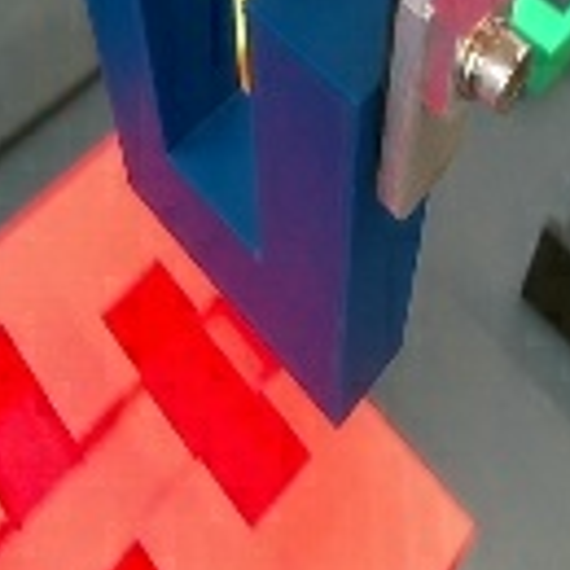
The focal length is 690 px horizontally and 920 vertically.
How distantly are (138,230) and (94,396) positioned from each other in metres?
0.07

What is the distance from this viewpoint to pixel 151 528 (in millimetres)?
277

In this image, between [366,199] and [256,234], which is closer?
[366,199]

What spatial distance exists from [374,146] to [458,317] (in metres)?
0.25

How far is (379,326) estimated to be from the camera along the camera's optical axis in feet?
0.65

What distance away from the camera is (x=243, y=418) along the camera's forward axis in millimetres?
340

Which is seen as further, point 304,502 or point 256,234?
point 304,502

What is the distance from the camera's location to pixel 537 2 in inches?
17.08

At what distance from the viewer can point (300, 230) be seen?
170 mm

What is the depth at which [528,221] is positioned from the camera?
39.9 centimetres

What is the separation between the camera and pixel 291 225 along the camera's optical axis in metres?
0.17

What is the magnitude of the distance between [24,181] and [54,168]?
0.062ft

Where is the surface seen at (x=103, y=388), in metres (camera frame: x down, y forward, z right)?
(0.033, 0.303, -0.079)

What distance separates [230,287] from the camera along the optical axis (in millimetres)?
225

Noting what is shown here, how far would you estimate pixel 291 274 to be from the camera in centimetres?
18.6

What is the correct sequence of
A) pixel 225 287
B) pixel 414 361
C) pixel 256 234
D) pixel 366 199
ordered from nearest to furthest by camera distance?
pixel 366 199
pixel 256 234
pixel 225 287
pixel 414 361

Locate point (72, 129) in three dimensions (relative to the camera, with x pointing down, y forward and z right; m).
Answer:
(-0.075, 0.439, -0.135)

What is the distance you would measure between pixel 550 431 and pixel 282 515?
0.15m

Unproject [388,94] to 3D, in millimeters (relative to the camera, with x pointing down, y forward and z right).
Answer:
(-28, 132, 20)

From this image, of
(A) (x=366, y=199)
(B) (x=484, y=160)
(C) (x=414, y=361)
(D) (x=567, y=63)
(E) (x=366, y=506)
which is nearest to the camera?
(A) (x=366, y=199)

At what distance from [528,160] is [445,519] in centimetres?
21.2

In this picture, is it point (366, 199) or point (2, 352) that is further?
point (2, 352)

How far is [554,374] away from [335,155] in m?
0.26
